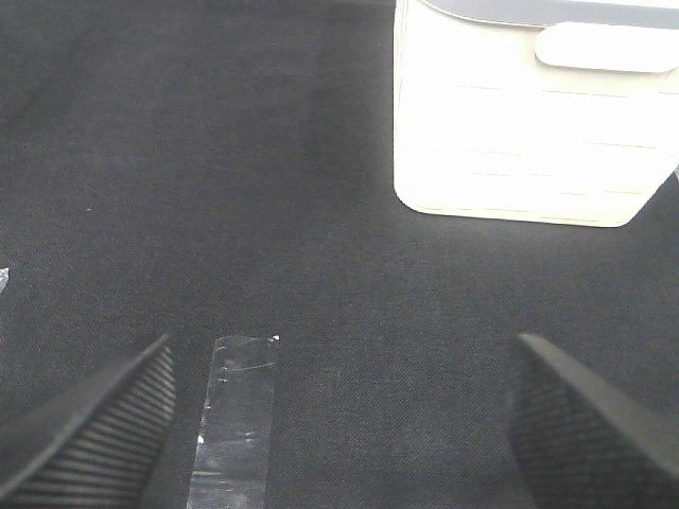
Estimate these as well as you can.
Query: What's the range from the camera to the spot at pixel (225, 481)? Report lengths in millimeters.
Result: 323mm
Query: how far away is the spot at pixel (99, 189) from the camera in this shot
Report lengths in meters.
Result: 0.468m
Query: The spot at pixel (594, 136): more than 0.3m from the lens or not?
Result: Yes
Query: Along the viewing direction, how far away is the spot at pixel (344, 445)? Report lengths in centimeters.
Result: 33.9cm
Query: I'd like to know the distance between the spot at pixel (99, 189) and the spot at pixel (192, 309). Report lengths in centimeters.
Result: 15.6cm
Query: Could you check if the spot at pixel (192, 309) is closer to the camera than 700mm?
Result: Yes
